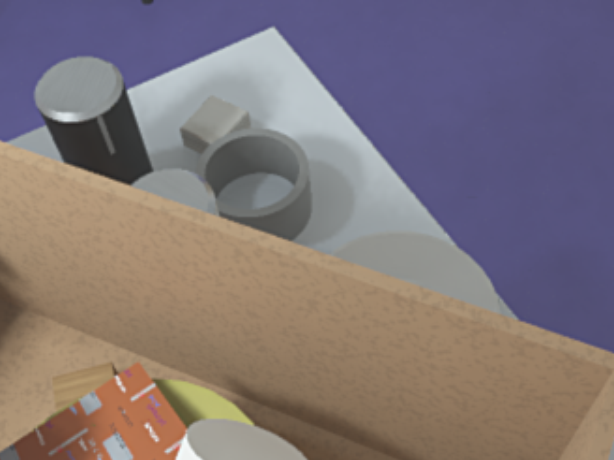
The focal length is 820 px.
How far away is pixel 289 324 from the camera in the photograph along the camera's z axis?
46.2cm

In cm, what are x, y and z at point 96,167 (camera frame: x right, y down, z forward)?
(-16.4, -4.8, 64.5)

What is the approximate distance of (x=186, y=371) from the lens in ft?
1.971

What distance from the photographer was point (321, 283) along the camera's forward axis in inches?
16.12

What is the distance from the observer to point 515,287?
4.612 ft

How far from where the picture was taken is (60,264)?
1.771 feet

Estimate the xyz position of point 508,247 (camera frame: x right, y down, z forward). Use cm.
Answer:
(35.9, 3.3, 145.4)

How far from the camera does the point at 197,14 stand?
1861 millimetres

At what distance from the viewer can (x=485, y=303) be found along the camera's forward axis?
610mm

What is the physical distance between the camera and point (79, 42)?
182.9 centimetres

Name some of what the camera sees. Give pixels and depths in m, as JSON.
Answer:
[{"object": "block", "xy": [212, 124], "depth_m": 0.723}]
